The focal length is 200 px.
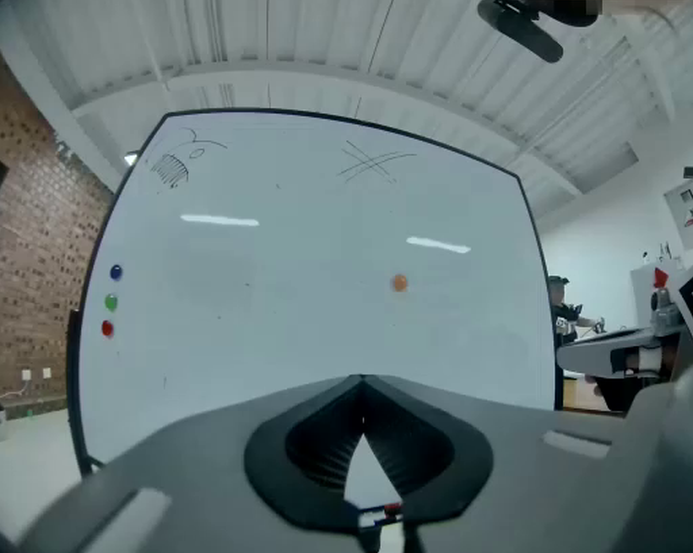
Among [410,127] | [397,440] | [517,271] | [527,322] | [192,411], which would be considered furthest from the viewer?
[410,127]

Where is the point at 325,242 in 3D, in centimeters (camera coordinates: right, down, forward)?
(-4.1, -6.6, 39.5)

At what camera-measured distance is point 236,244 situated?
361 mm

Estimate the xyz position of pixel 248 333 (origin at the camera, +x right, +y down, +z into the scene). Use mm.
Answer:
(-161, 92, 314)

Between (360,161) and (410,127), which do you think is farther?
(410,127)

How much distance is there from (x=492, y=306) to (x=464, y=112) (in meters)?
1.216

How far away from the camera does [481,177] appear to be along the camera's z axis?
1.967 ft

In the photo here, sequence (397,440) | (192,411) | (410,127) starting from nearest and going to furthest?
(397,440) < (192,411) < (410,127)

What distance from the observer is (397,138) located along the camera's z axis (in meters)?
0.566

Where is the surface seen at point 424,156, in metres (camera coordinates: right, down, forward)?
(0.240, -0.384, 0.564)

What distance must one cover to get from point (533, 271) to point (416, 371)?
20.91 inches

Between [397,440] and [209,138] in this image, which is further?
[209,138]

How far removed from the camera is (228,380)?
28.2 cm

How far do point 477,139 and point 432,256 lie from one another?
114.9cm

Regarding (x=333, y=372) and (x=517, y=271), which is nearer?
(x=333, y=372)

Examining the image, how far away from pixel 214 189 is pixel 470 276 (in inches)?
24.20

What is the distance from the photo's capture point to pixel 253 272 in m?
0.349

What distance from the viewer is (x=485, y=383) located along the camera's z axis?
350mm

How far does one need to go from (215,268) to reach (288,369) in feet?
0.717

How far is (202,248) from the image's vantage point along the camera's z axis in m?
0.346

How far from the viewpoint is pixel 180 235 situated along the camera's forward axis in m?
0.344

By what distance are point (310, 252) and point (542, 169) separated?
1749mm

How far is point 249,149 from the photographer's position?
1.459ft
